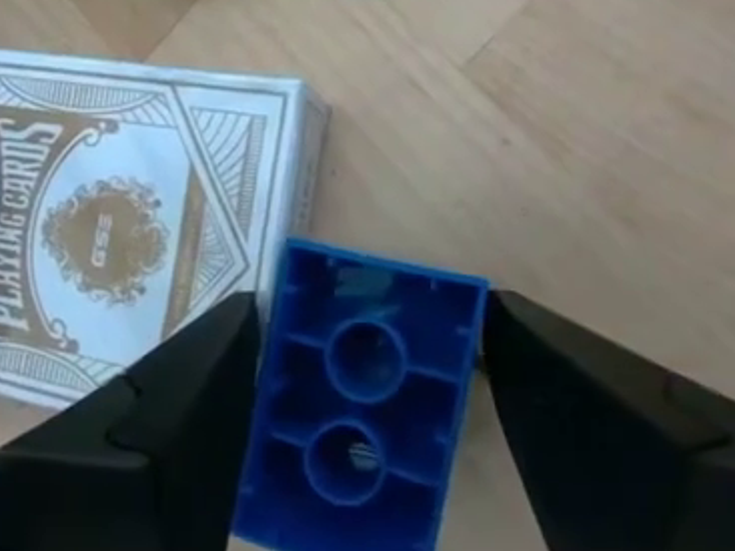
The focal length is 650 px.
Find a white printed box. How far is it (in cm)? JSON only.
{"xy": [91, 185], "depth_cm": 11.8}
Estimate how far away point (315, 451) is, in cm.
10.2
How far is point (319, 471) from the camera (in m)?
0.100
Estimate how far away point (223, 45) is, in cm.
13.3
